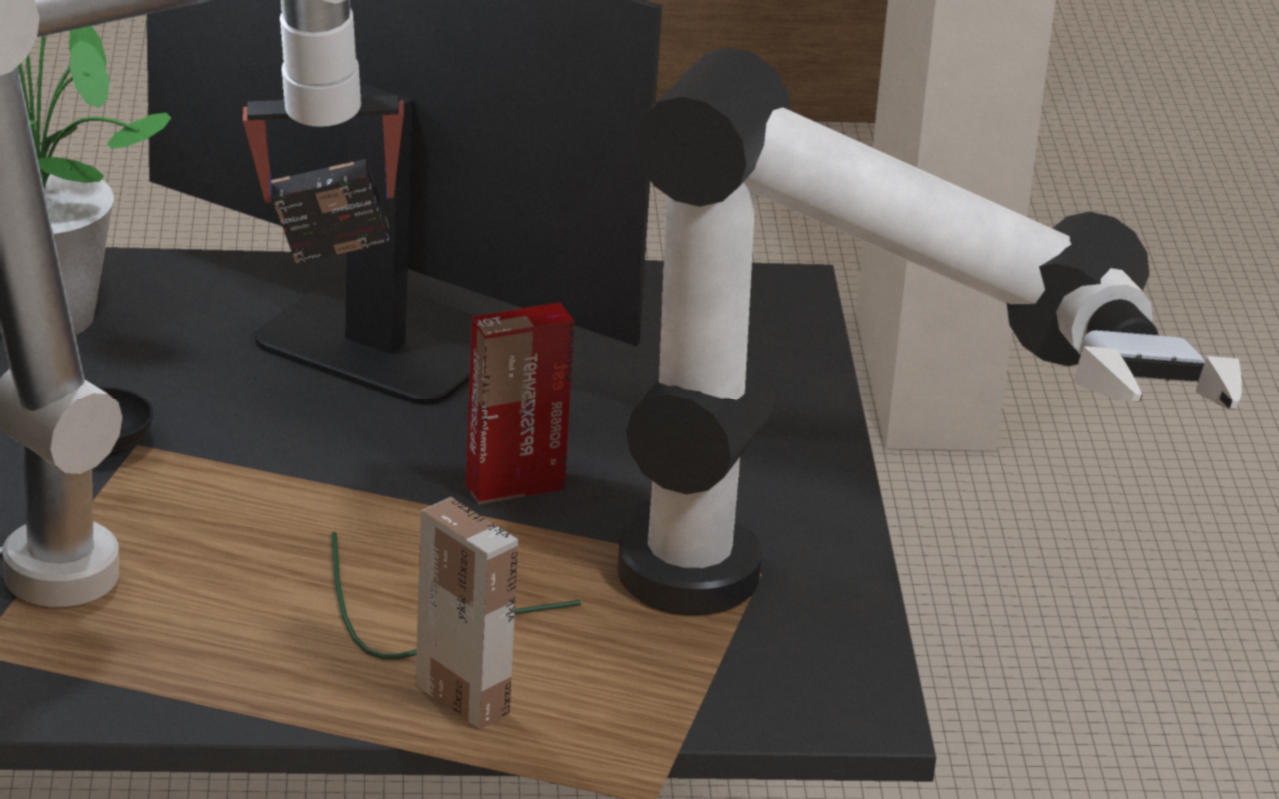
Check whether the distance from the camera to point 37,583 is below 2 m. no
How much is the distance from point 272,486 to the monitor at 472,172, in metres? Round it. 0.4
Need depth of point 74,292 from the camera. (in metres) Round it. 3.5
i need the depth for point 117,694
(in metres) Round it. 3.0
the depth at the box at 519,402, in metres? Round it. 3.2
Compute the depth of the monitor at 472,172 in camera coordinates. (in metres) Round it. 3.4
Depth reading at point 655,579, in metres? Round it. 3.1
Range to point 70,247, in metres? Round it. 3.4
